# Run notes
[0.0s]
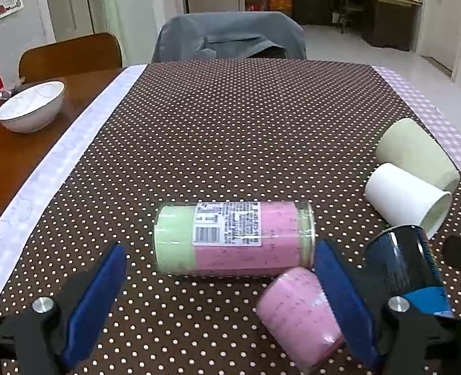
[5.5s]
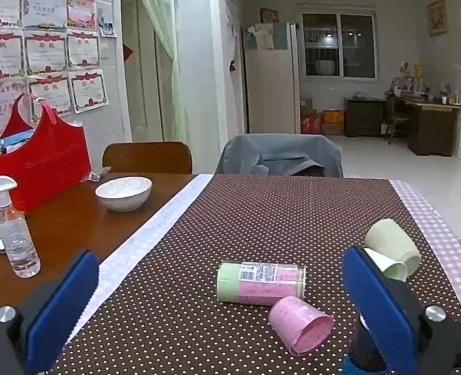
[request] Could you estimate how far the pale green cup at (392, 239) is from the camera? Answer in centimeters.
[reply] 47
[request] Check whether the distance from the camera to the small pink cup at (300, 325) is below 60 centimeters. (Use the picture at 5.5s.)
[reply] Yes.
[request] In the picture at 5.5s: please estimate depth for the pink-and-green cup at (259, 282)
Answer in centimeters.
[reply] 42
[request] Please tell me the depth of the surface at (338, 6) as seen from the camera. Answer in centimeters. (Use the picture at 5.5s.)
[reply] 421
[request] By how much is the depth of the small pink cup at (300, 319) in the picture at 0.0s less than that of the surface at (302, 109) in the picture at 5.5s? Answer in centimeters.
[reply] 467
